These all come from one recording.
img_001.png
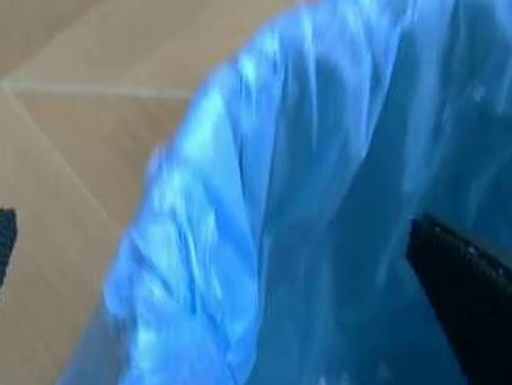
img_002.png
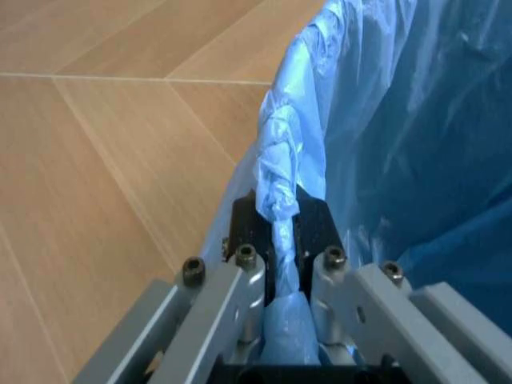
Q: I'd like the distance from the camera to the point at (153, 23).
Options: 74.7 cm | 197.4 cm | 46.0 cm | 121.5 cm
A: 46.0 cm
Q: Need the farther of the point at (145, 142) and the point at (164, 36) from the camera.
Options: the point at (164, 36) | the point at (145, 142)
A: the point at (164, 36)
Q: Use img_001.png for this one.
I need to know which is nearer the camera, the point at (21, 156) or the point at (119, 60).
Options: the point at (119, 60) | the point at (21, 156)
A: the point at (21, 156)
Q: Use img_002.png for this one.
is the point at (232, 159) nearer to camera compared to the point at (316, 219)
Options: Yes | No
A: No
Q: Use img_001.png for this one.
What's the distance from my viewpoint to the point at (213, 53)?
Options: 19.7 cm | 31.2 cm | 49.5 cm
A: 49.5 cm
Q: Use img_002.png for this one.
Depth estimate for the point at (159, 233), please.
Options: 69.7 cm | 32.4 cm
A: 32.4 cm
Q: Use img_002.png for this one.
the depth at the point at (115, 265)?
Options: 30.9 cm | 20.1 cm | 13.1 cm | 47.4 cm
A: 30.9 cm
